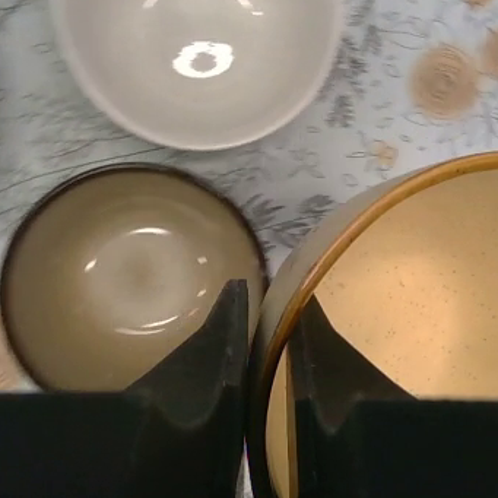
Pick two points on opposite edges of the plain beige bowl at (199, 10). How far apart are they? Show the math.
True size ≈ 11.5 cm
Opposite edges: (54, 7), (342, 7)
Apparent size = 342 - 54 = 288 px
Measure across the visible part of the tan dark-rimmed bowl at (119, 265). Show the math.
True size ≈ 10.7 cm
Opposite edges: (3, 325), (244, 219)
Apparent size = √((244 - 3)² + (325 - 219)²) = 263 px
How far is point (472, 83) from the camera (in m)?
0.316
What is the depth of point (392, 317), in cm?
15.6
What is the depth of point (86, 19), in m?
0.234
